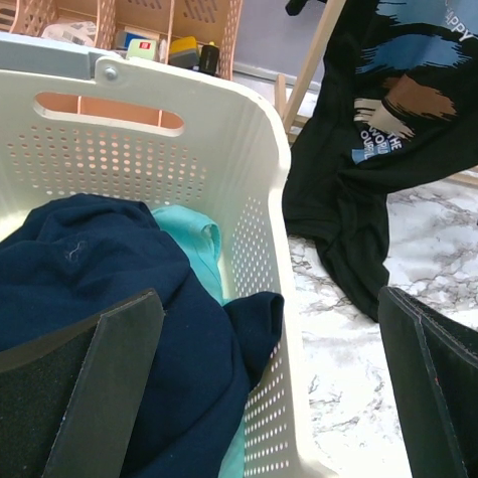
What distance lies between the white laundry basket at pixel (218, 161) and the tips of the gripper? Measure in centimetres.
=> 25.6
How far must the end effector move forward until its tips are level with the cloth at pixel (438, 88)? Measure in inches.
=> 12.6
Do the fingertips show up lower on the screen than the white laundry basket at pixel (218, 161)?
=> yes
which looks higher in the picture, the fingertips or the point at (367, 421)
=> the fingertips
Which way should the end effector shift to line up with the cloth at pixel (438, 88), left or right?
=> right
